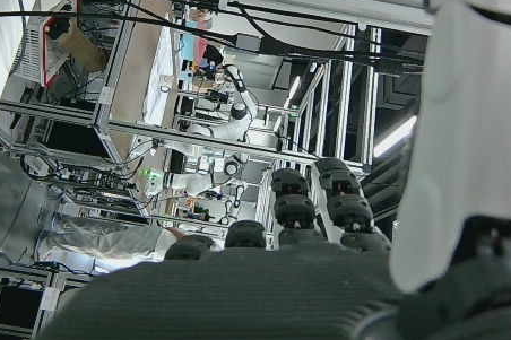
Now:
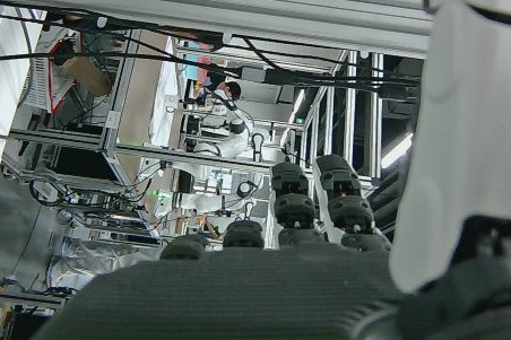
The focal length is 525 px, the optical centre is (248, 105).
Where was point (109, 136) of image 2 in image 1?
[101, 112]
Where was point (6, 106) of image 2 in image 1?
out of view
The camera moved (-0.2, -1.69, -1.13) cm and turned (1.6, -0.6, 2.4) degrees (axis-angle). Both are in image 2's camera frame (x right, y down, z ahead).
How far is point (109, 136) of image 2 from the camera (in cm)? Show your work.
Same point in image 1: (101, 112)
Lens distortion: small
Corrected for the turn = (101, 112) rotated by (-1.6, 0.6, -2.4) degrees = (108, 133)
Parallax in y = 133 - 136 = -3 px, too small to triangulate
Depth ≈ 223.1 cm
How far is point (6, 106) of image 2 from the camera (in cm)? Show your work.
Same point in image 1: out of view, so can't triangulate
Depth ≈ 114.8 cm
